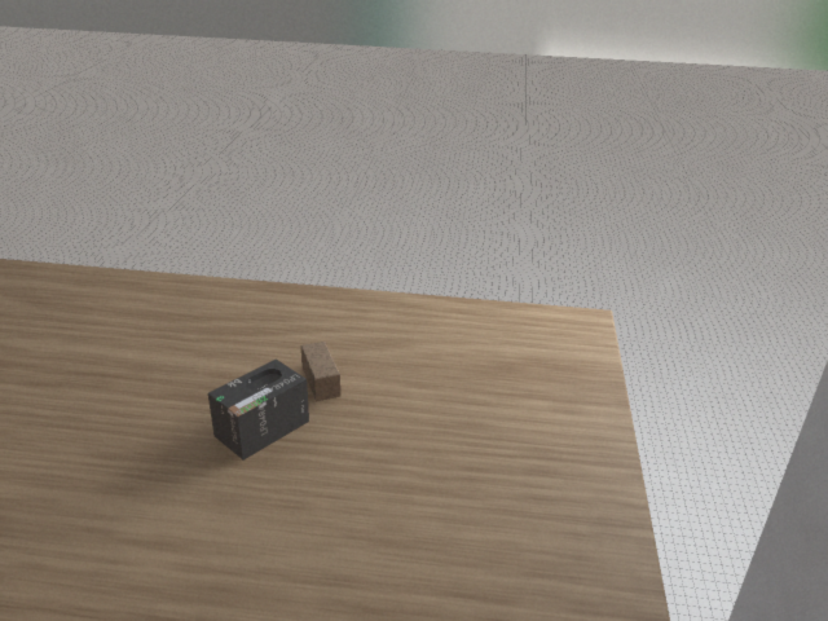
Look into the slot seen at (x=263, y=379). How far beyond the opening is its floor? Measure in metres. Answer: 0.005
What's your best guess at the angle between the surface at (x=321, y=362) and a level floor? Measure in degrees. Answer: 0
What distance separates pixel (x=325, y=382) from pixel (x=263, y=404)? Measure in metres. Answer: 0.072
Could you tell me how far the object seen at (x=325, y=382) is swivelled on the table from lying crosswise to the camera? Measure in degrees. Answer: 70
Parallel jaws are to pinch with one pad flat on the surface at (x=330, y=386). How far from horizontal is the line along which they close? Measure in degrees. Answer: 0
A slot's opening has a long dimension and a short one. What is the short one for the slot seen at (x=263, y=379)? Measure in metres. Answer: 0.017
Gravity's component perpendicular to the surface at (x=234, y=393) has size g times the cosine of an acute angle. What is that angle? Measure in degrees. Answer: 0
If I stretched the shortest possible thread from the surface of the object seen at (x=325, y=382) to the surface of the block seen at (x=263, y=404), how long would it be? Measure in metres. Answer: 0.019
